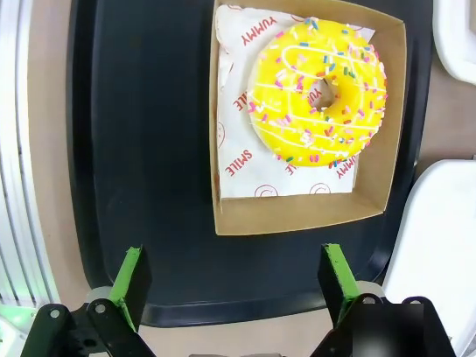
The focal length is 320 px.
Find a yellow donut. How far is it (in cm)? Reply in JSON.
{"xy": [316, 50], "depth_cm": 17.9}
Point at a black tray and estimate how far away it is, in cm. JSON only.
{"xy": [143, 3], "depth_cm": 17.9}
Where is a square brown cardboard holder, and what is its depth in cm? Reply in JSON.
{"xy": [269, 214], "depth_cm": 21.6}
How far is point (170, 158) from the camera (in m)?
0.210
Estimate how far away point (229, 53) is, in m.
0.197
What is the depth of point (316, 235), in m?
0.259
